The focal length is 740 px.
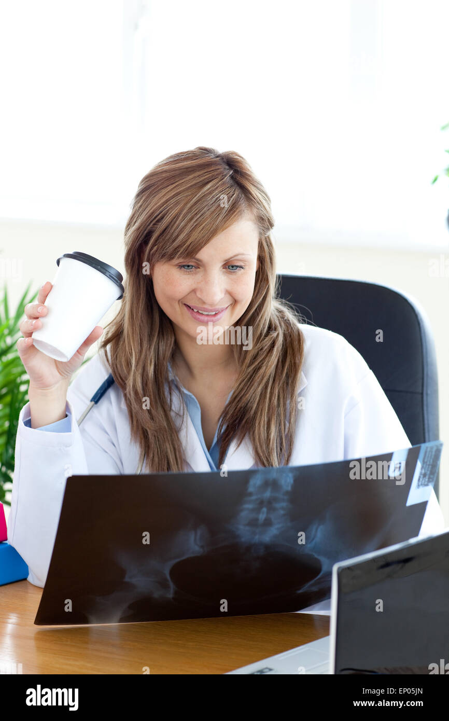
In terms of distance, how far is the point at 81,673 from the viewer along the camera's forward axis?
76 cm

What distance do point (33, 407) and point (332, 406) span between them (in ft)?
1.69

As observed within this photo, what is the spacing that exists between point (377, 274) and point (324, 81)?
2.46ft

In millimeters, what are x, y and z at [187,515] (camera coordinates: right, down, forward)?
(-37, 155, 743)

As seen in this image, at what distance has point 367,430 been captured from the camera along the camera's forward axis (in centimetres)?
128

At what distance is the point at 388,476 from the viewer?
31.0 inches

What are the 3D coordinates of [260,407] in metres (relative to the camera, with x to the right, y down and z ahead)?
(0.06, 0.08, 1.31)

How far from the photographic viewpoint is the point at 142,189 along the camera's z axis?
4.30 ft

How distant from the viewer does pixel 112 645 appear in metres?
0.83

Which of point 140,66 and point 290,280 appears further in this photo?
point 140,66

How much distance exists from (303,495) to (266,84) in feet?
7.73

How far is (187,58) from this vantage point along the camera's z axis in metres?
2.82

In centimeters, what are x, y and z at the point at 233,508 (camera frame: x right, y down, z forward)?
(1, 15, 75)

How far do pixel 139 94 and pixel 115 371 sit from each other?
178 centimetres

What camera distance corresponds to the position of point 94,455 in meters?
1.34

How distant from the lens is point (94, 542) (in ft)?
2.47

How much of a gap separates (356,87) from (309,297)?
1537mm

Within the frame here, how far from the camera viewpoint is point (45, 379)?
1133 mm

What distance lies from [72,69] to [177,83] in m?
0.39

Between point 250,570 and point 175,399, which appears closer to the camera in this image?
point 250,570

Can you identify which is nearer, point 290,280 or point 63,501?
point 63,501
